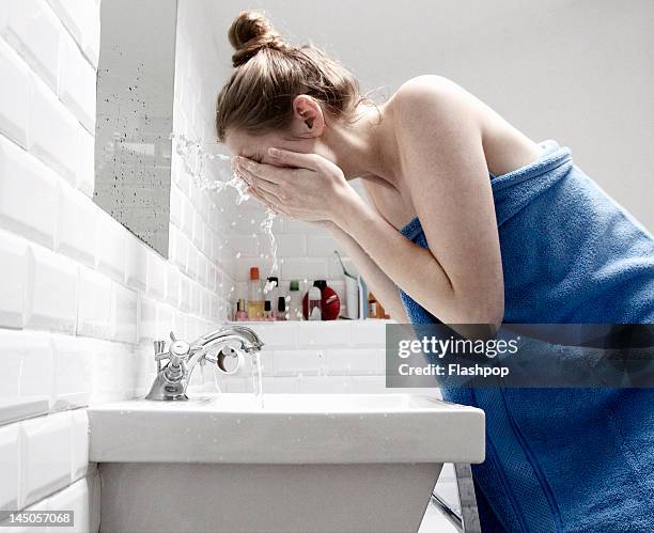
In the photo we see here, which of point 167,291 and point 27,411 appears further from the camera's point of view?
point 167,291

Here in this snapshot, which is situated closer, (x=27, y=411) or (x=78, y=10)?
(x=27, y=411)

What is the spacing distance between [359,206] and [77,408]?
49cm

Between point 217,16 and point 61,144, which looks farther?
point 217,16

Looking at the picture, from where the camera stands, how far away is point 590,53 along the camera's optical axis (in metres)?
2.85

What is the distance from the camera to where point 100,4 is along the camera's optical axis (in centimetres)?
98

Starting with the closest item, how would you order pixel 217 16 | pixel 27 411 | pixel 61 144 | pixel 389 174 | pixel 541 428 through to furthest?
pixel 27 411, pixel 61 144, pixel 541 428, pixel 389 174, pixel 217 16

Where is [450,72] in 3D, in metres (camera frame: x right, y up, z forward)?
(0.48, 0.75, 2.87)

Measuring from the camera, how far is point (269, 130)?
45.6 inches

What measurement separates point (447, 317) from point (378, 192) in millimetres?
423

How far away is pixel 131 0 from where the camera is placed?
3.92 ft

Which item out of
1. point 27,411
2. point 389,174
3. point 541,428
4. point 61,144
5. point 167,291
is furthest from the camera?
point 167,291

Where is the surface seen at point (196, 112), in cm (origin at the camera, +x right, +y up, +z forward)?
(-36, 42, 204)

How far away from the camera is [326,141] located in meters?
1.19

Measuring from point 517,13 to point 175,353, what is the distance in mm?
2119

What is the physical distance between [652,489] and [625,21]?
8.11ft

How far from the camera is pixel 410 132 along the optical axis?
102cm

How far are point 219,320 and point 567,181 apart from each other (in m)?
1.61

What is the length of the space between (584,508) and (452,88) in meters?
0.56

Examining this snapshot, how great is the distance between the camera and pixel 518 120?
2857 millimetres

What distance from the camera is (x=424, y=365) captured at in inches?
103

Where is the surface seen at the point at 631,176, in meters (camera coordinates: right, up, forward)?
(1.15, 0.34, 2.80)

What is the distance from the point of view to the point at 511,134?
41.0 inches
